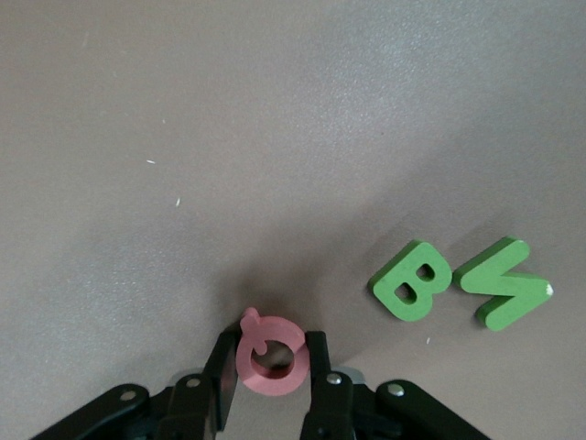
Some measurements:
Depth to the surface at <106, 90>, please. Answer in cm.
14.6
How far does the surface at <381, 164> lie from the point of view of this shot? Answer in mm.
149
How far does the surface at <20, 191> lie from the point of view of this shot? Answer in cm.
15.1
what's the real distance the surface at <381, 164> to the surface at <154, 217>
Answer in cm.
9.9
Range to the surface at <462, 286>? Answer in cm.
14.7
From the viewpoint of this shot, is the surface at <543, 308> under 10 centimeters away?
No
